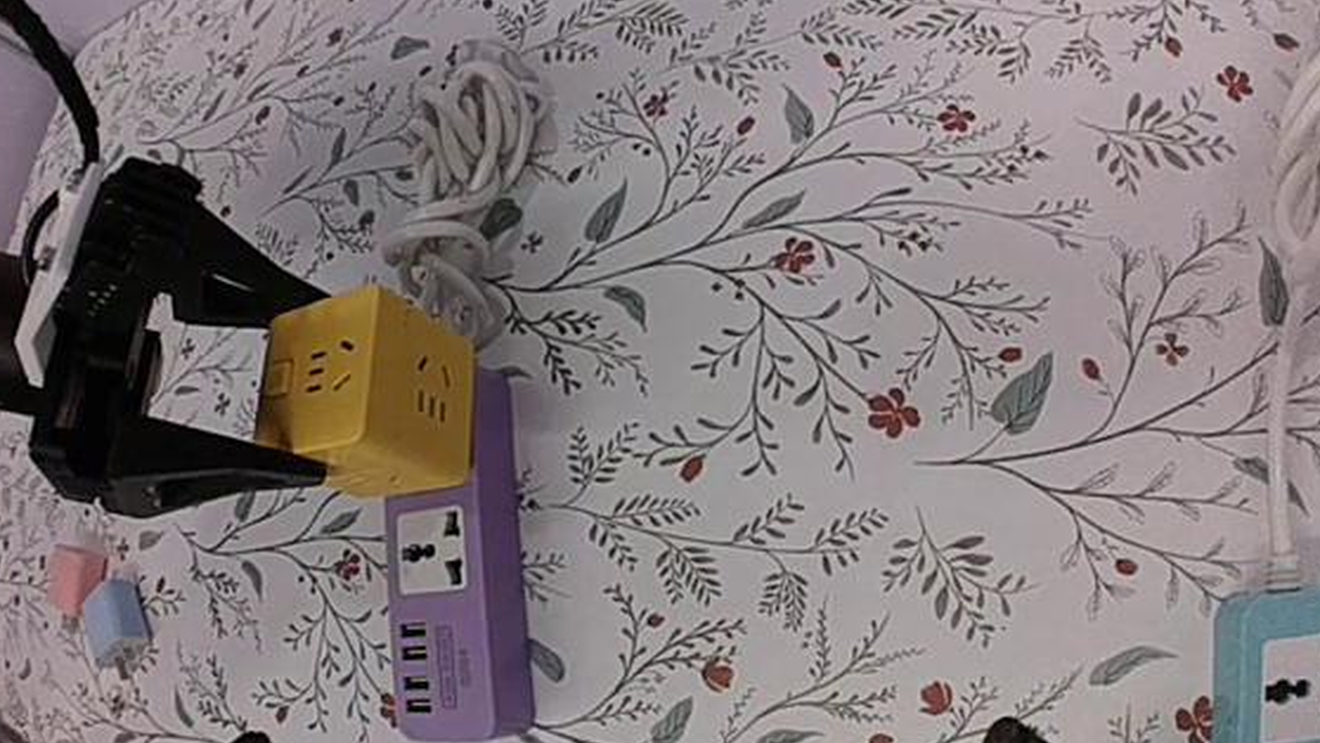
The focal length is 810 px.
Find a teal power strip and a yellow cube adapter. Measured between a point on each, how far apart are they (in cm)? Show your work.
Teal power strip: at (1290, 651), depth: about 17.8 cm
Yellow cube adapter: at (365, 375), depth: about 25.9 cm
Offset across the image: about 30.3 cm
Depth offset = 25.9 - 17.8 = 8.1 cm
Total distance = sqrt(offset across the image^2 + depth offset^2) = sqrt(30.3^2 + 8.1^2) = 31.4 cm
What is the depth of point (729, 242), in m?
0.332
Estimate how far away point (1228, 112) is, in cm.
25.2
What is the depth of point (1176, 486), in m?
0.233
